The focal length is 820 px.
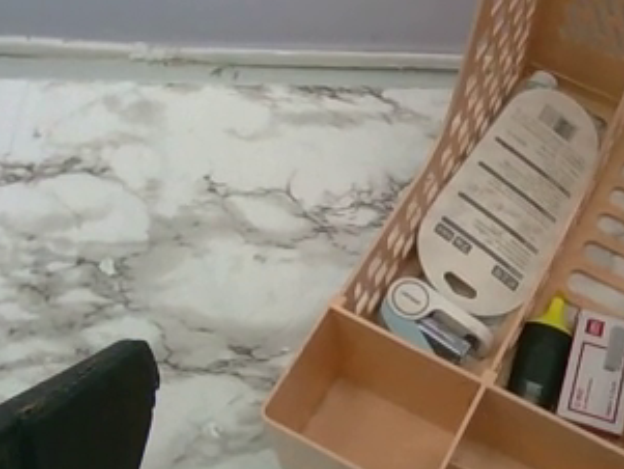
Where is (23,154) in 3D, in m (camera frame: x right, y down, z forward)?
(-0.182, -0.051, 0.556)

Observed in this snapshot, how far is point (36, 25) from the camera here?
0.61 meters

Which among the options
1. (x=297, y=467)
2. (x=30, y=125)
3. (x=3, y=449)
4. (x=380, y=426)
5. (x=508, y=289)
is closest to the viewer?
(x=3, y=449)

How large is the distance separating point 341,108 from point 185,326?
184 millimetres

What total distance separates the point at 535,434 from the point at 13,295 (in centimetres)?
31.1

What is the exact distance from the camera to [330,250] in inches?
19.92

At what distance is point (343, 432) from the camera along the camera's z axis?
1.444ft

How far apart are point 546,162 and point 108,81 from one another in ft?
0.99

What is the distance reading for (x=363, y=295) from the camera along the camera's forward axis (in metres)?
0.43

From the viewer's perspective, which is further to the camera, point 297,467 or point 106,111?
point 106,111

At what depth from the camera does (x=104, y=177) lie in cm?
54.3

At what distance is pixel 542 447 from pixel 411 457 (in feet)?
0.26

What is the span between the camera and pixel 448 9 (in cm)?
56.2

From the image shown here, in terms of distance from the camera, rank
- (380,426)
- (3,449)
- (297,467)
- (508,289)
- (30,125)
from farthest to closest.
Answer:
1. (30,125)
2. (508,289)
3. (380,426)
4. (297,467)
5. (3,449)

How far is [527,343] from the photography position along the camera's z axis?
44.3 cm

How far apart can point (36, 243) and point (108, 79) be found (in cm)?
13.3

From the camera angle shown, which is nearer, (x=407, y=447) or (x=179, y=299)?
(x=407, y=447)

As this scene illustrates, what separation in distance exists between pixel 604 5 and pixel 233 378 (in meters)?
0.31

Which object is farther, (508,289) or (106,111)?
(106,111)

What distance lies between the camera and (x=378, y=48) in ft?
1.94

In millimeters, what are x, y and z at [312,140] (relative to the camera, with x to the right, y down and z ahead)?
(2, -62, 550)

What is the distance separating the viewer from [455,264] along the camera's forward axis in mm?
467

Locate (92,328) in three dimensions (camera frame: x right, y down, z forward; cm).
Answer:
(-12.4, 5.4, 48.8)
